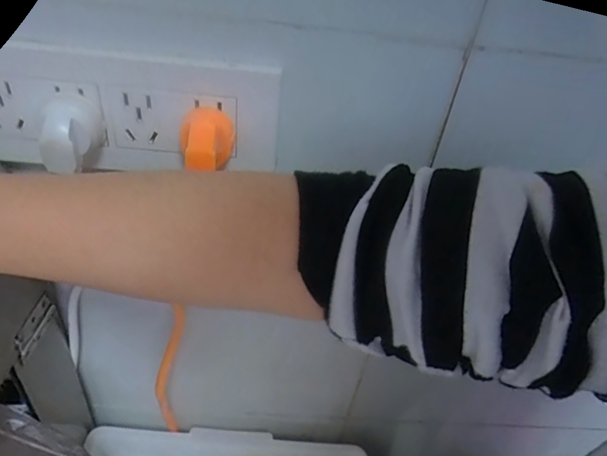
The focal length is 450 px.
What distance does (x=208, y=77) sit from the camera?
244 mm

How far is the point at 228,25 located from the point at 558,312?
0.664ft

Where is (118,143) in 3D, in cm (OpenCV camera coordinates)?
(-11.1, -5.1, 27.0)

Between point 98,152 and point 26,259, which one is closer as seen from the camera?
point 26,259

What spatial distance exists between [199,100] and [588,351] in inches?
8.66

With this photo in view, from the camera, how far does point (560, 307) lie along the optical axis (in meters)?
0.15

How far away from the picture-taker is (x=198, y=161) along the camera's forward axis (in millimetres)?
249

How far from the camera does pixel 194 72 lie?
0.24m

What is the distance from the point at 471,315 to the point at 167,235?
0.12 m

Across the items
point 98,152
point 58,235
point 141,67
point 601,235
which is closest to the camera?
point 601,235

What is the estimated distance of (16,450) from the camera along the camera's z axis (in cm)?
35.8

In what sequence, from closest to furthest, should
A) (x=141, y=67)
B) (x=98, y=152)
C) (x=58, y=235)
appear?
(x=58, y=235), (x=141, y=67), (x=98, y=152)

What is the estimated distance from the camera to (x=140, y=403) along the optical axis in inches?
19.36

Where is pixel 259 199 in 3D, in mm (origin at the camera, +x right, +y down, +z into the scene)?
(-18, -12, 186)

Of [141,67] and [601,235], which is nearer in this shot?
[601,235]

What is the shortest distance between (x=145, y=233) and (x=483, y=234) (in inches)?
5.18

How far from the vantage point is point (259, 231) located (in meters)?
0.18

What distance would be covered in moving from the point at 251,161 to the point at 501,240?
0.16m

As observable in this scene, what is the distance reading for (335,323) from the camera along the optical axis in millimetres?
193

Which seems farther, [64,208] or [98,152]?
[98,152]

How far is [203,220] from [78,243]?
52 millimetres

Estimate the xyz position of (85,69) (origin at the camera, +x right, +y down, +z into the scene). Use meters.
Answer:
(-0.118, -0.086, 0.243)

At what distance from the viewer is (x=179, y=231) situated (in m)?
0.18
